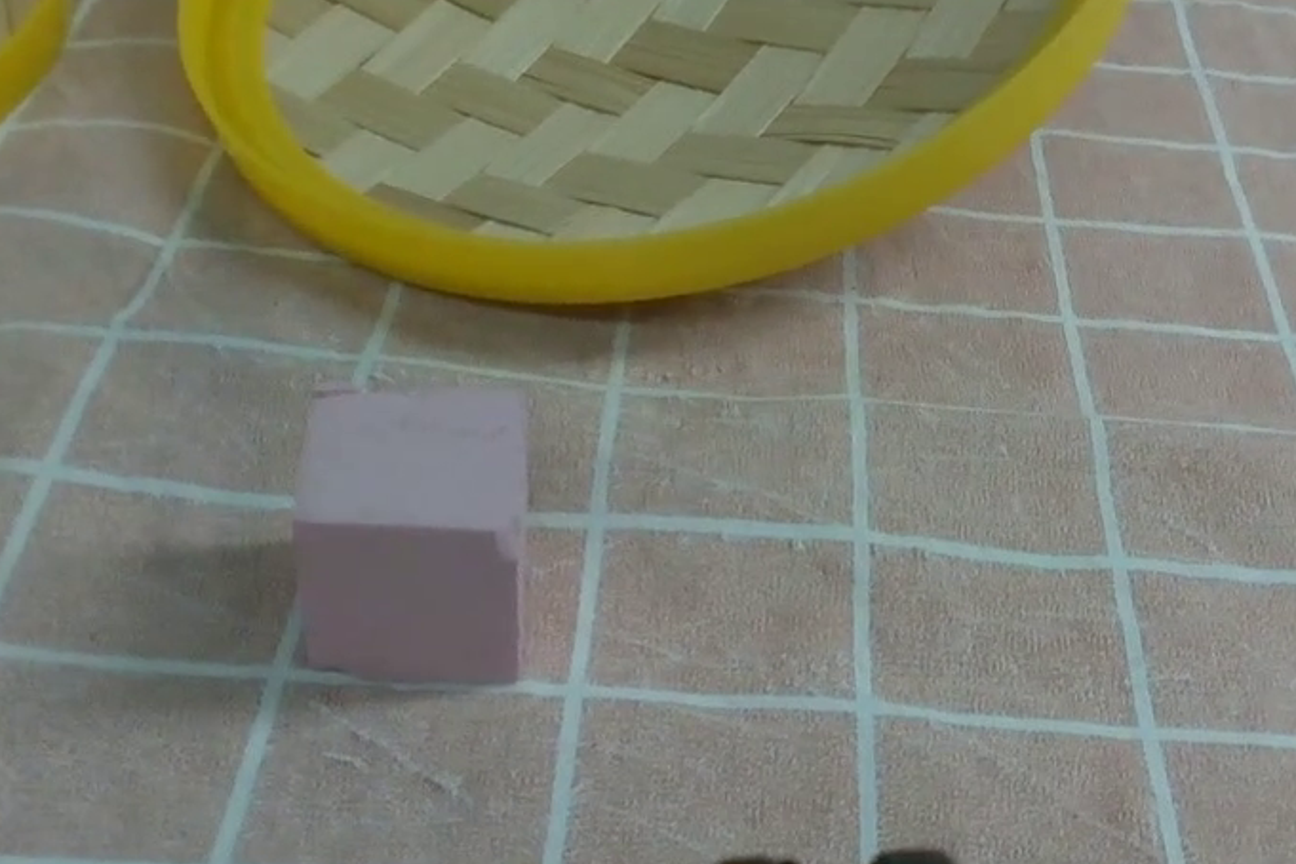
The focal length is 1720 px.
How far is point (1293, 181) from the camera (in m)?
0.424
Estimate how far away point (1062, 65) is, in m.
0.349
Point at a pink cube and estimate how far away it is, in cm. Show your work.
Position in the image: (415, 457)
Endpoints: (411, 391), (411, 682)
Size in pixels = 682 - 391 = 291 px
Real size ~ 4.7 cm
Depth = focal length * real size / size in pixels = 1720 * 4.7 / 291 = 27.8 cm
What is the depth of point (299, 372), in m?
0.335
